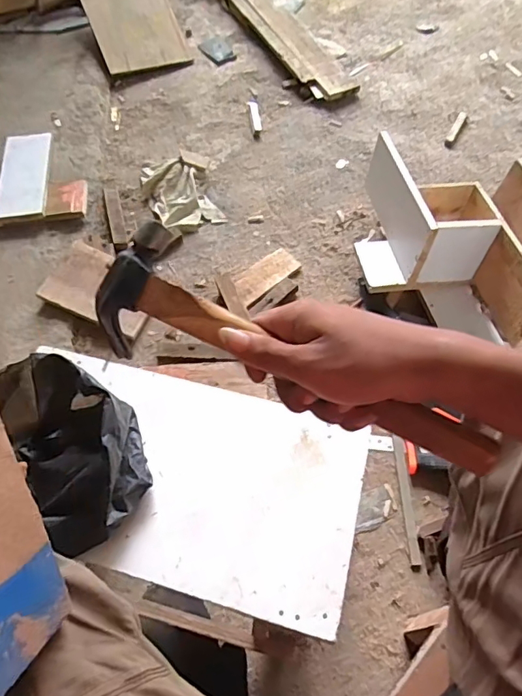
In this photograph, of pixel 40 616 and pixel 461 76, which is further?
pixel 461 76

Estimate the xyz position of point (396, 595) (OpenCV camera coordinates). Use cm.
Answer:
(19.5, 35.6, 72.8)

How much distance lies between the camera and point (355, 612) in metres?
0.720

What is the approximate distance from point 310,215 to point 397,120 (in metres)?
0.409

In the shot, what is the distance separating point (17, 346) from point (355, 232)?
713 millimetres

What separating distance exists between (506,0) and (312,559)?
1.806 meters

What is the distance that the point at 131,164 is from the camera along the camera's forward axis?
121.1cm

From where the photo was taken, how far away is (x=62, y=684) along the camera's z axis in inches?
12.86

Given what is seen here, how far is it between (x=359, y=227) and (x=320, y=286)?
183 millimetres

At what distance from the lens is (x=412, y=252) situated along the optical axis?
3.039ft

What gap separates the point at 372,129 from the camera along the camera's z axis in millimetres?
1267

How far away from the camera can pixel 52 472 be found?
20.24 inches

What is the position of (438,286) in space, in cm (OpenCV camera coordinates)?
(34.2, -11.7, 97.0)

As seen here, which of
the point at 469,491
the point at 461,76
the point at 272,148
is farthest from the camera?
the point at 461,76

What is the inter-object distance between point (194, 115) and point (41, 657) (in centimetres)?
126.3

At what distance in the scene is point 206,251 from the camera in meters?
1.068

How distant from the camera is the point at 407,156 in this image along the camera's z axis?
1225 mm

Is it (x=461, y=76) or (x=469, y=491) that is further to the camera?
(x=461, y=76)

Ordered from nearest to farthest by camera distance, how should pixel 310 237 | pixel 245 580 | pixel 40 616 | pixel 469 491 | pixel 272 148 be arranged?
1. pixel 40 616
2. pixel 469 491
3. pixel 245 580
4. pixel 310 237
5. pixel 272 148

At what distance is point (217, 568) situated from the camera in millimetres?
509

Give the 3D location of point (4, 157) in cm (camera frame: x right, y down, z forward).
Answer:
(-59.0, -43.9, 116.0)

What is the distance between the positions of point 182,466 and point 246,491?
7.8 cm

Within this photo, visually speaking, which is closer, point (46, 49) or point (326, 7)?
point (46, 49)
